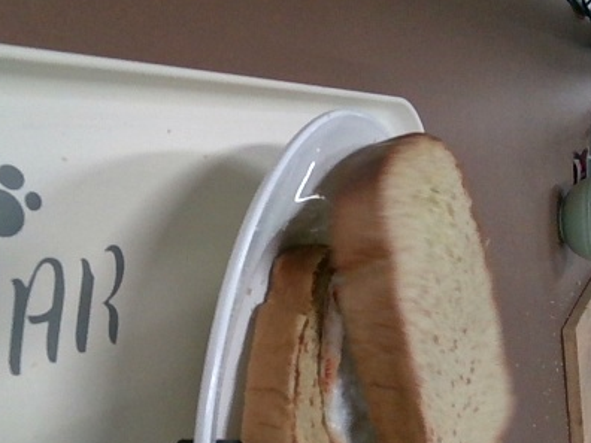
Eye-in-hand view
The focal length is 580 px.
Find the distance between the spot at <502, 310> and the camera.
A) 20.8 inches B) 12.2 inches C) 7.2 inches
A) 20.8 inches
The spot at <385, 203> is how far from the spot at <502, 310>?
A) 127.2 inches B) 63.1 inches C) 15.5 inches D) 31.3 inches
C) 15.5 inches
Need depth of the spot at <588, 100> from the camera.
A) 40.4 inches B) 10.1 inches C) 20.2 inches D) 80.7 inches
A) 40.4 inches
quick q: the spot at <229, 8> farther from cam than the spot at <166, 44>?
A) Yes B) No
A) Yes
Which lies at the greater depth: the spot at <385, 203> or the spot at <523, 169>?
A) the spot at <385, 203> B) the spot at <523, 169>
B) the spot at <523, 169>
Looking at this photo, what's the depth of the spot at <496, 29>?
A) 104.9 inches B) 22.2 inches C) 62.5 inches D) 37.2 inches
B) 22.2 inches
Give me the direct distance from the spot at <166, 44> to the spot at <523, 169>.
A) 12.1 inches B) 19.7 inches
B) 19.7 inches
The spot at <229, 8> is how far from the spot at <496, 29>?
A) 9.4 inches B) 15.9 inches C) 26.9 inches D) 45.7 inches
B) 15.9 inches
